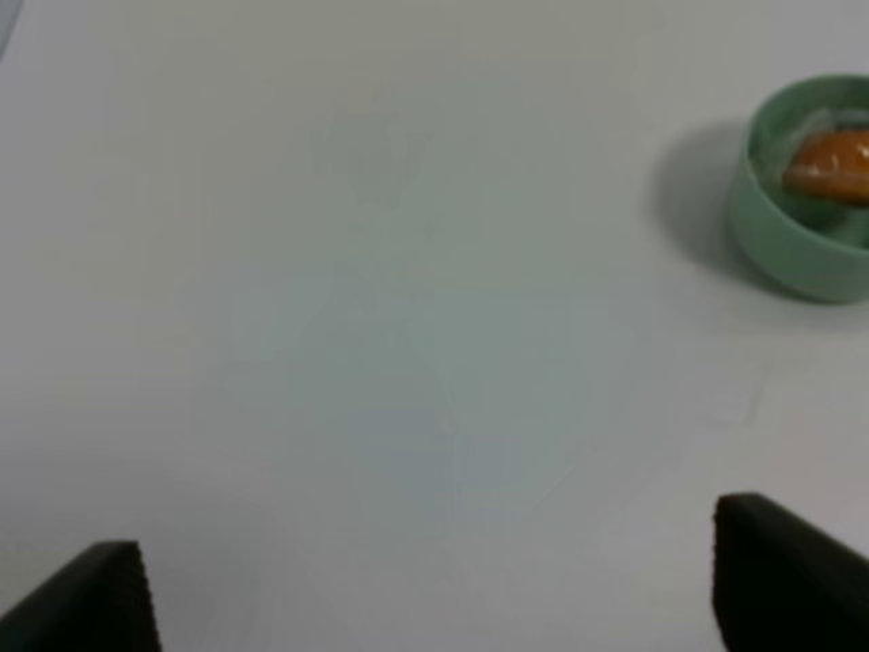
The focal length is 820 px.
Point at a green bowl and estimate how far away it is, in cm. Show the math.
Position in the image: (793, 237)
Edge pixels: (797, 82), (797, 294)
Size in pixels = 294 - 82 = 212 px
Physical size ≈ 10.6 cm
Distance = focal length · physical size / size in pixels = 820 · 10.6 / 212 = 41.0 cm
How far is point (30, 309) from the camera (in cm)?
42.6
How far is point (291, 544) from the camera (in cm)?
35.8
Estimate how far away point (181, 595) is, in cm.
34.8
